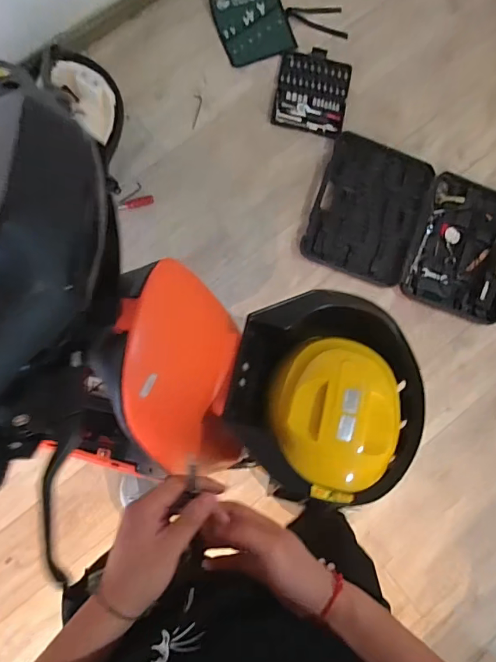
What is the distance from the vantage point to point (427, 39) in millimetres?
1485

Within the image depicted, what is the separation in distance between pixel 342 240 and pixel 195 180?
1.572ft

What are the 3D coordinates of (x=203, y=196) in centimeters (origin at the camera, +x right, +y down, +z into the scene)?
(-13.5, -39.6, 141.7)

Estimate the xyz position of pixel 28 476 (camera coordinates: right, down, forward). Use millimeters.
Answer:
(-625, 416, 1235)

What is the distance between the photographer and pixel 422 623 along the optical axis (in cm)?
131.8

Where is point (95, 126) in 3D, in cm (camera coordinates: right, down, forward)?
(-42.4, -55.9, 132.5)

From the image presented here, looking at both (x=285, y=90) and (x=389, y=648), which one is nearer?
(x=389, y=648)

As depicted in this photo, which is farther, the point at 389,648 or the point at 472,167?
the point at 472,167

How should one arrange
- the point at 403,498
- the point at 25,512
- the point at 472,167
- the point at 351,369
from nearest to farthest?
the point at 351,369
the point at 25,512
the point at 403,498
the point at 472,167

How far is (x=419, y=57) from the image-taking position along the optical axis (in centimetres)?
147.9

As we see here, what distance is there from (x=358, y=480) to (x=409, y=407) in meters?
0.148

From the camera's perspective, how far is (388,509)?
4.442 feet

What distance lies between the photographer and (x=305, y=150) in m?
1.468

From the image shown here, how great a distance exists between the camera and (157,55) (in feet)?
4.756

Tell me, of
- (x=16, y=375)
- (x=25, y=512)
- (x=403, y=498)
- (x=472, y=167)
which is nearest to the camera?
(x=16, y=375)

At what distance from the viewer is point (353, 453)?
0.591 meters

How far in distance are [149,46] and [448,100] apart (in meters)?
0.927

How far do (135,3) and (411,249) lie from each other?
1.102 metres

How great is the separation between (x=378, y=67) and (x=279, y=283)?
72.3cm

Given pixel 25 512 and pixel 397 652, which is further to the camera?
pixel 25 512

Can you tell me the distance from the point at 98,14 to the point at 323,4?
678mm

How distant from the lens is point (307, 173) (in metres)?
1.461

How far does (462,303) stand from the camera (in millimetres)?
1474
